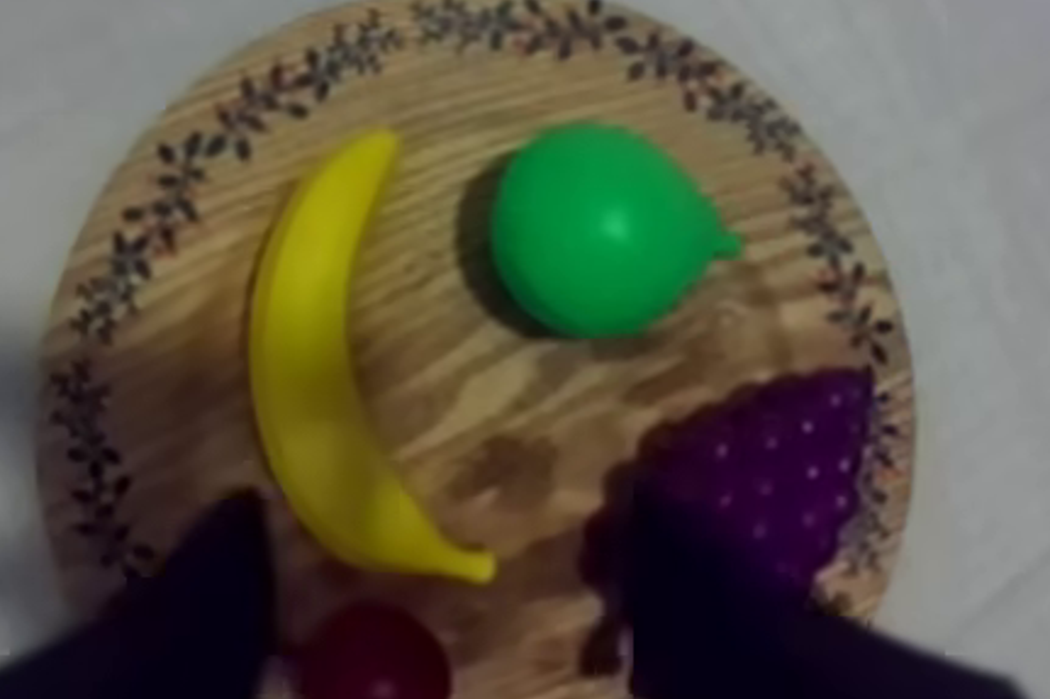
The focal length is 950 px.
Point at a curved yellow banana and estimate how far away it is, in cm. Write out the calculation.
Pixel: (313, 376)
Edges: (303, 178), (394, 570)
Apparent size = sqrt((394 - 303)**2 + (570 - 178)**2) = 402 px
Real size ~ 13.3 cm
Distance from the camera = focal length * real size / apparent size = 950 * 13.3 / 402 = 31.4 cm
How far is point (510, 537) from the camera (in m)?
0.331
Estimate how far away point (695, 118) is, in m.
0.341
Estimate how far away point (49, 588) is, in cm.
31.4
